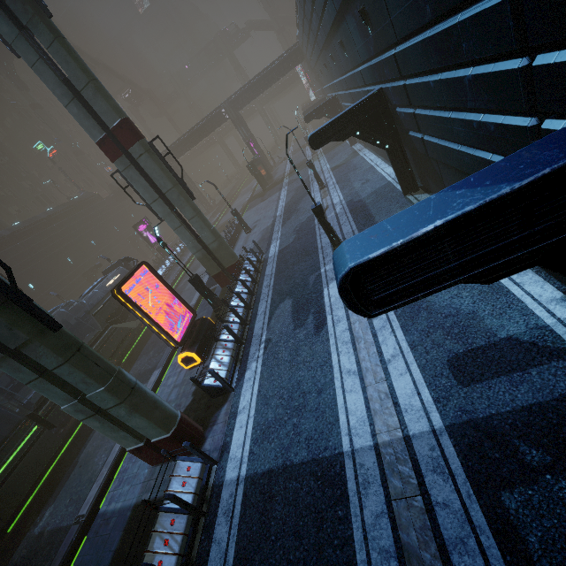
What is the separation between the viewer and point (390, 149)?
1318cm

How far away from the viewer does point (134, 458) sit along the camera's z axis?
1046 cm

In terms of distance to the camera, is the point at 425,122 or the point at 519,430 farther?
the point at 425,122

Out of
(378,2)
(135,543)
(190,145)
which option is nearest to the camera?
(135,543)

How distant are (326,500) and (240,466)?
2754mm

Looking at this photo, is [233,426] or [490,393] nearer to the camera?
[490,393]

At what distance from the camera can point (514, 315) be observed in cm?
666

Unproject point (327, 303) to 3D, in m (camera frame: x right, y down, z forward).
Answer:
(1.75, 0.81, 11.08)

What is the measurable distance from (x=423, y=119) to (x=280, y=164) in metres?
43.2

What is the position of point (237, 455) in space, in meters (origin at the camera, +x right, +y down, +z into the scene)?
(-1.29, 4.90, 8.02)

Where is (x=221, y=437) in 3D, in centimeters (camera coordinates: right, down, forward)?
(-193, 484, 888)

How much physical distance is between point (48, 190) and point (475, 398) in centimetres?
7070

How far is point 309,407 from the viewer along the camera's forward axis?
7.89 m

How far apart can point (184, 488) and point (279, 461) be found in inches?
109

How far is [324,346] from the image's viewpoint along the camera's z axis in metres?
9.41

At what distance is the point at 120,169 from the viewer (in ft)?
48.4

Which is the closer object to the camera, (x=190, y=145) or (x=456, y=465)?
(x=456, y=465)

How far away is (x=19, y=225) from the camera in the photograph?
3584cm

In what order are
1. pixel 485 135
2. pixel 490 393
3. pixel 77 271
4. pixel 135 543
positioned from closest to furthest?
pixel 490 393 → pixel 485 135 → pixel 135 543 → pixel 77 271

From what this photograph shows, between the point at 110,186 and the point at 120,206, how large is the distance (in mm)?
6366

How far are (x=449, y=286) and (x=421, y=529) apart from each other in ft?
15.2

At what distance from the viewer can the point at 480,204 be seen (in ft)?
7.68

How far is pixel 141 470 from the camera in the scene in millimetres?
9805
